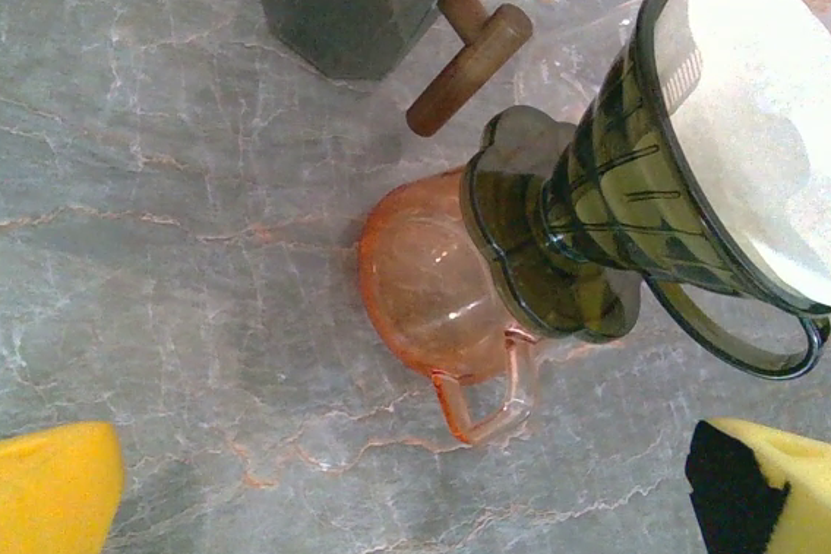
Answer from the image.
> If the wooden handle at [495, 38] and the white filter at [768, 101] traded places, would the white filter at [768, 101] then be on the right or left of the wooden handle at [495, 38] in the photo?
Left
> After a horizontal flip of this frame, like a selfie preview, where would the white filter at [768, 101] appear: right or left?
Left
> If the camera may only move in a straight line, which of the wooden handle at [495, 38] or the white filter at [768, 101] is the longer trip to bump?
The wooden handle
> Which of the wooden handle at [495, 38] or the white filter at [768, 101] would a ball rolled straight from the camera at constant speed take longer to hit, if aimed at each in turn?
The wooden handle
